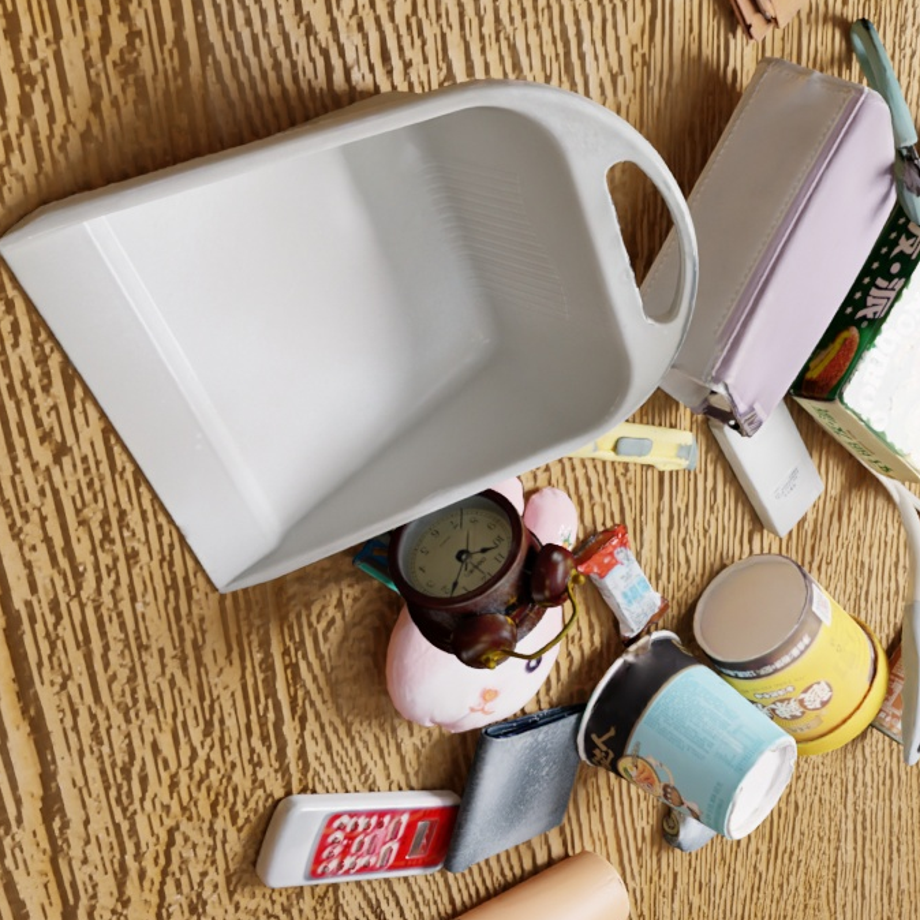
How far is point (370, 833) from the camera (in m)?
0.755
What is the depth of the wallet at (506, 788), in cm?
83.3
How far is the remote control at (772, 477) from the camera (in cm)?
90.2
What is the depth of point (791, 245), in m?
0.722
